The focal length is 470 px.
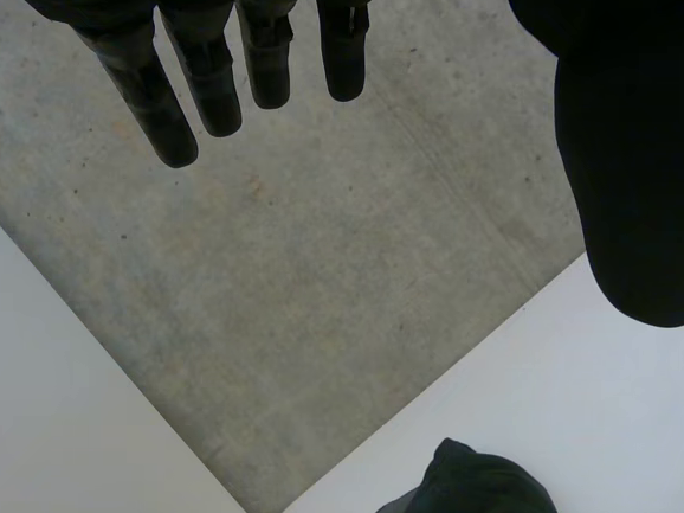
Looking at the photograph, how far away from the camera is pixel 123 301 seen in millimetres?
690

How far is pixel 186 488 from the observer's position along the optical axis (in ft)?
1.981

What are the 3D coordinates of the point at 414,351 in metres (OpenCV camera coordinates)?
(0.115, 0.149, 0.727)

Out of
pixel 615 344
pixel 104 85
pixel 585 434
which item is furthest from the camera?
pixel 104 85

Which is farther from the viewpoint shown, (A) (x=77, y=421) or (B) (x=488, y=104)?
(B) (x=488, y=104)

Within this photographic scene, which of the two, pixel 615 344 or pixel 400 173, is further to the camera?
pixel 400 173

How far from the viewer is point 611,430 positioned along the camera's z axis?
1.250ft

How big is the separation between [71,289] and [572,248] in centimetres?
77.7

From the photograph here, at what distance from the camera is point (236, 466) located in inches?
27.77

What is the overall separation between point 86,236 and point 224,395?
308mm

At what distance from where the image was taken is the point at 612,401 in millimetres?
409

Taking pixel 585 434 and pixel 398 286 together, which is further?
pixel 398 286

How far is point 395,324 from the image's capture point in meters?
0.724

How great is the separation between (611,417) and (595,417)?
1.5 cm

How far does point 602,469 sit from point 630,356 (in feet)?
0.456

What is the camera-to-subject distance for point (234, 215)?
70.3 centimetres

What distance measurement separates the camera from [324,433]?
71.6 centimetres

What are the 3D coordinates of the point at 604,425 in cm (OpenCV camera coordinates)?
(22.6, 14.6, 39.0)

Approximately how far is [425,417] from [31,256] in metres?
0.608

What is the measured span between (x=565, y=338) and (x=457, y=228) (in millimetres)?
244

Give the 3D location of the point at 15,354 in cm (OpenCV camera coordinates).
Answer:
(-35.2, 10.6, 50.7)

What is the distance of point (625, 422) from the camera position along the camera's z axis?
1.237ft

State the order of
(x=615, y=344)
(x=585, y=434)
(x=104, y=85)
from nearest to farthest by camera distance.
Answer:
(x=585, y=434), (x=615, y=344), (x=104, y=85)
